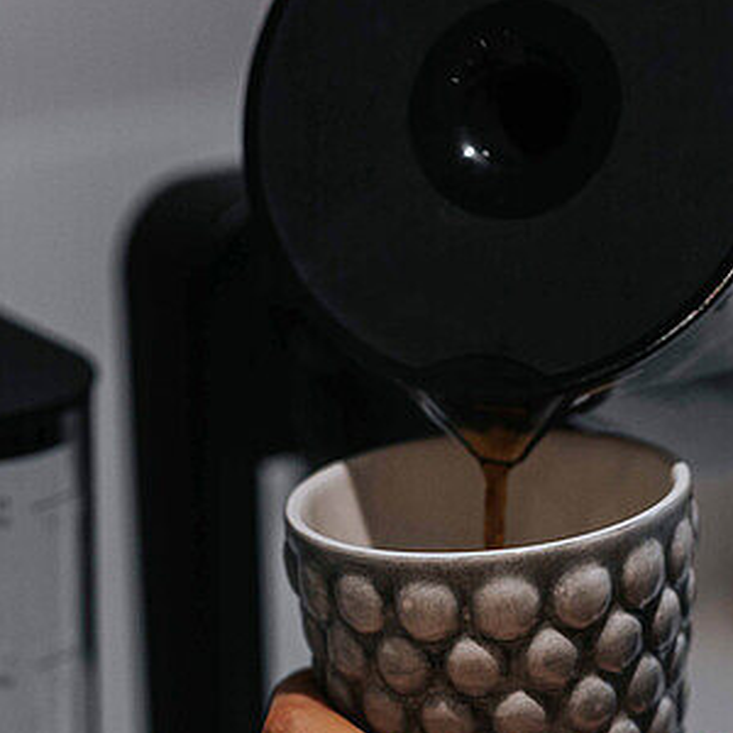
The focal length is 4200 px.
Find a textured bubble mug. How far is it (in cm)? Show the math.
Pixel: (506, 619)
Edge pixels: (301, 485), (678, 731)
Span in pixels = sqrt((678 - 301)^2 + (731 - 485)^2) = 450 px
Physical span: about 9.2 cm
Depth = focal length * physical span / span in pixels = 4200 * 9.2 / 450 = 85.9 cm
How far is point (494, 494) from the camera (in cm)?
88.7
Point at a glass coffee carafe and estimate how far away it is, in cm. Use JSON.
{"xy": [585, 147], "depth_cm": 87.1}
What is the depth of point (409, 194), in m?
0.876
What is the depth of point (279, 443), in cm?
102.4
